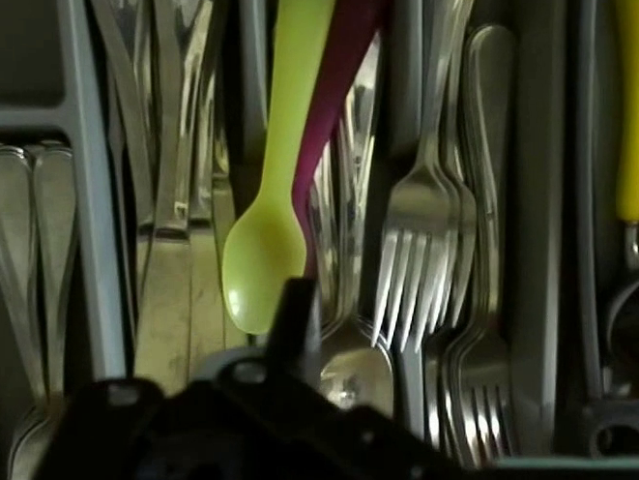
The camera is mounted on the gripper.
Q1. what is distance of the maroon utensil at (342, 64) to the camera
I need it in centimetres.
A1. 28.2 centimetres

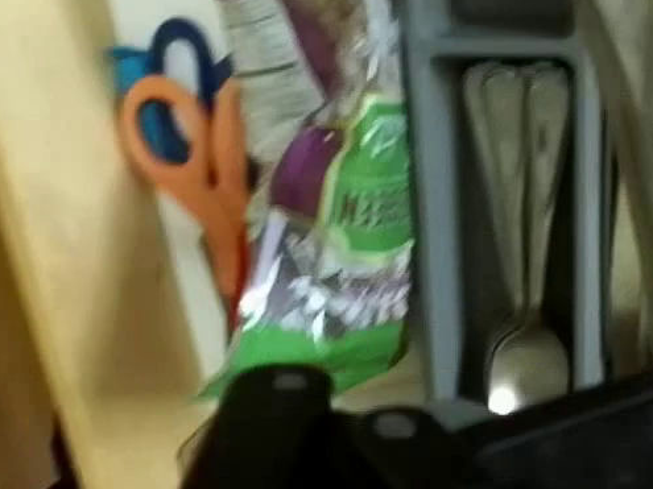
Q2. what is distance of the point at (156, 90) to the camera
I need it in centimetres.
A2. 45.6 centimetres

